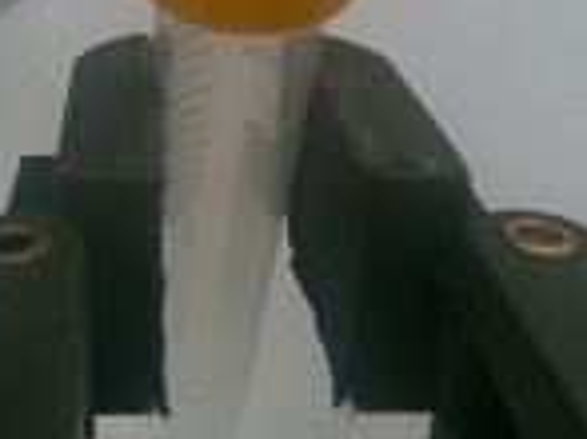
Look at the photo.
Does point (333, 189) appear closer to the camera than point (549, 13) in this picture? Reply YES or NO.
YES.

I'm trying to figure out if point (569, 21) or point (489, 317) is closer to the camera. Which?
point (489, 317)

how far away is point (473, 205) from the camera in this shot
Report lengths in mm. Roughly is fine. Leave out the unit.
81

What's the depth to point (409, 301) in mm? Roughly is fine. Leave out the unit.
83

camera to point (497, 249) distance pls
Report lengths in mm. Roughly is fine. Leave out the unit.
76

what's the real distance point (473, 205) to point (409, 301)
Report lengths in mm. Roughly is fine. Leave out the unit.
10

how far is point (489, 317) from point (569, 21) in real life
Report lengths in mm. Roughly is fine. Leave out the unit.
238

